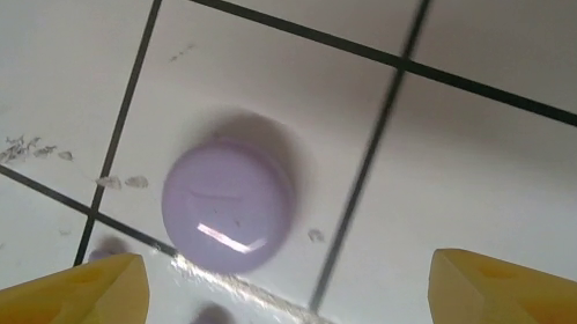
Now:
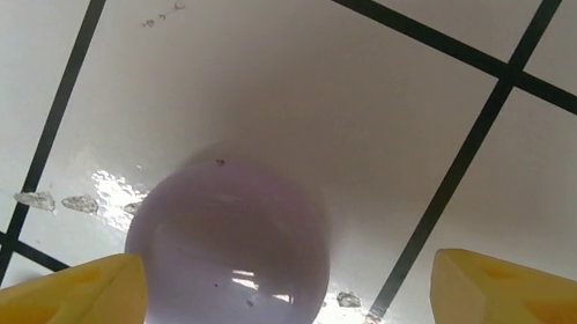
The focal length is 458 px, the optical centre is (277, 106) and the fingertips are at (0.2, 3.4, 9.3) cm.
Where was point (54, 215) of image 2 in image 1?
[121, 192]
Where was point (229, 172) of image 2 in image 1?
[223, 145]
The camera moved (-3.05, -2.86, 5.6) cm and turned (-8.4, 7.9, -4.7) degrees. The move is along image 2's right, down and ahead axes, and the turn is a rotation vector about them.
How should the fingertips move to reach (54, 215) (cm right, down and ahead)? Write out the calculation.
In image 1: (121, 192)
Lens distortion: small
Corrected for the turn = (121, 192) rotated by (8.4, -7.9, 4.7) degrees = (45, 111)
Shift in y = 111 − 215 = -104 px
Pixels from centre = 111 − 106 = 5 px
Depth = (focal length × move down − pixels from centre × move ahead) / shift = (458 × (-2.86) − 5 × 5.6) / (-104) = (-1309.88 − 28) / (-104) = -1337.88 / (-104) = 12.9 cm
Right of the camera = (x − centre x) × depth / focal length = (54 − 277) × 12.9 / 458 = -6.3 cm
Down from the camera = (y − centre y) × depth / focal length = (215 − 106) × 12.9 / 458 = 3.1 cm
Offset = (right, down, depth) − fingertips = (-6.3, 3.1, 12.9) − (0.2, 3.4, 9.3) = (-6.5, -0.3, 3.6) cm
Between the fingers? no
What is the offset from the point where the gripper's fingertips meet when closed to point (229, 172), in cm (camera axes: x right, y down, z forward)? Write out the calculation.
In image 1: (223, 145)
Lens distortion: small
Corrected for the turn = (223, 145) rotated by (8.4, -7.9, 4.7) degrees = (157, 71)
Shift in y = 71 − 172 = -101 px
Pixels from centre = 71 − 106 = -35 px
Depth = (focal length × move down − pixels from centre × move ahead) / shift = (458 × (-2.86) − (-35) × 5.6) / (-101) = (-1309.88 − (-196)) / (-101) = -1113.88 / (-101) = 11.0 cm
Right of the camera = (x − centre x) × depth / focal length = (229 − 277) × 11.0 / 458 = -1.2 cm
Down from the camera = (y − centre y) × depth / focal length = (172 − 106) × 11.0 / 458 = 1.6 cm
Offset = (right, down, depth) − fingertips = (-1.2, 1.6, 11.0) − (0.2, 3.4, 9.3) = (-1.4, -1.8, 1.7) cm
Between the fingers? no
